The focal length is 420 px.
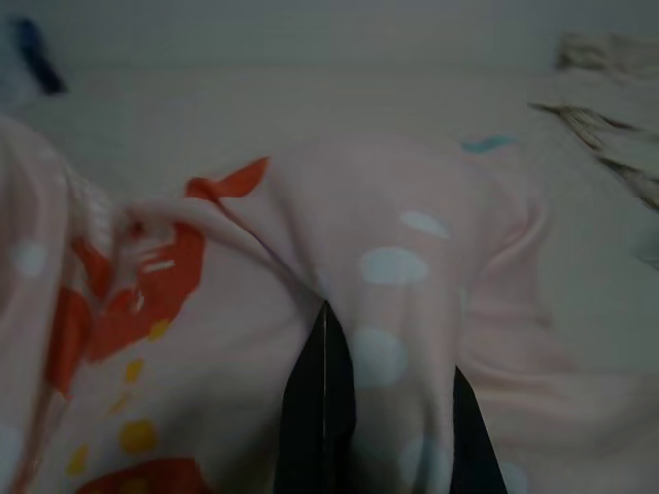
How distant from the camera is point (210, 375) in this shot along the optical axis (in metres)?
0.103

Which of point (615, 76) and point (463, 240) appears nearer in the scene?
point (463, 240)

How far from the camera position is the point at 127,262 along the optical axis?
6.94 inches

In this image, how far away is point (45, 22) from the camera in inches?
35.59

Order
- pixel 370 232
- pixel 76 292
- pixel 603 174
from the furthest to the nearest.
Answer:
1. pixel 603 174
2. pixel 76 292
3. pixel 370 232

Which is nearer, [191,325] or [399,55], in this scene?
[191,325]

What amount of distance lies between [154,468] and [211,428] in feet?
0.052

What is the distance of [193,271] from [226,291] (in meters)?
0.024

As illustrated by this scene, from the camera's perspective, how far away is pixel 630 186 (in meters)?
0.646

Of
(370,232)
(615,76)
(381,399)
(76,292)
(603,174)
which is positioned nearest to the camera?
(381,399)

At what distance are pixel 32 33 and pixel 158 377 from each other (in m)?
1.068

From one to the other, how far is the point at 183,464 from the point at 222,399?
16 millimetres

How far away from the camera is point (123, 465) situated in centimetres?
9.7

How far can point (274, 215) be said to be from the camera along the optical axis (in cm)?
12.7

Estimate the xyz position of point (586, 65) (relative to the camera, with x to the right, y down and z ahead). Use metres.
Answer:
(0.541, -0.370, 0.879)

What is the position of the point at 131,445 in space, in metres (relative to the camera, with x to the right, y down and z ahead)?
(-0.047, 0.048, 0.100)

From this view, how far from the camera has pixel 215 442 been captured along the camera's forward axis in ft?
0.307

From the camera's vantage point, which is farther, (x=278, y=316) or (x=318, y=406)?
(x=278, y=316)

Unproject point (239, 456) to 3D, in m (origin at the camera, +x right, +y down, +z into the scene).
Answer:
(-0.019, 0.047, 0.092)

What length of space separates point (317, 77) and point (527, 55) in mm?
466

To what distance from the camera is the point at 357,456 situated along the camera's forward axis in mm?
69

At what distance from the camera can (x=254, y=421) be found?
93 millimetres

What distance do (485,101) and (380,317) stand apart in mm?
871
